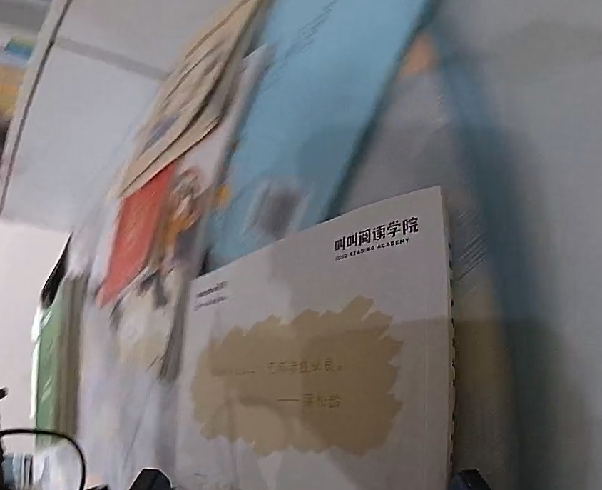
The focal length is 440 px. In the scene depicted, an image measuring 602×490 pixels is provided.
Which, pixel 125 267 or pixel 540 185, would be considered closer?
pixel 540 185

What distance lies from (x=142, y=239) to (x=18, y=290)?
1.725 metres

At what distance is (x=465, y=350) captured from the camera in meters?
0.120

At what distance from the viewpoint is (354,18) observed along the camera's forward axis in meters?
0.203

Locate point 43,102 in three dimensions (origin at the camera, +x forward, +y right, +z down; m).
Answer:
(0.637, -0.427, -0.271)

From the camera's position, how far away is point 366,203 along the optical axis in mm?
165

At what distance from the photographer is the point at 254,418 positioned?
18.1 centimetres

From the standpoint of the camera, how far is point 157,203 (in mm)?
344

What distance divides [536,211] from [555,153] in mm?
20

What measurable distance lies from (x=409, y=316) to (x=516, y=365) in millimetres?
39

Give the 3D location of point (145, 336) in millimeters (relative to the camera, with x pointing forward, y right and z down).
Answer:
(299, -112, 62)

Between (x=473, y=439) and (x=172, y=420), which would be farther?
(x=172, y=420)

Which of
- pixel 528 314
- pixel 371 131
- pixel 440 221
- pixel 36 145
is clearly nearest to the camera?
pixel 528 314

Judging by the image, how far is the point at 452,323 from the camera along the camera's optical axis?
125 mm

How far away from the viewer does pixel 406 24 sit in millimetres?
175

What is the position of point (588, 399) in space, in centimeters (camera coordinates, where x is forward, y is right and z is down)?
(8.8, 7.3, 3.4)

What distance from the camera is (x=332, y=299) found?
163mm

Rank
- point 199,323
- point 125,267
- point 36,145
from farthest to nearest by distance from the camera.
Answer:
1. point 36,145
2. point 125,267
3. point 199,323

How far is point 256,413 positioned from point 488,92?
15.9 cm

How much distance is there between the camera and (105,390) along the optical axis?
356mm

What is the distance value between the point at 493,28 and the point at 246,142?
15.2 centimetres

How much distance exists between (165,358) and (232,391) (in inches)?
3.43

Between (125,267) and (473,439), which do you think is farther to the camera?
(125,267)
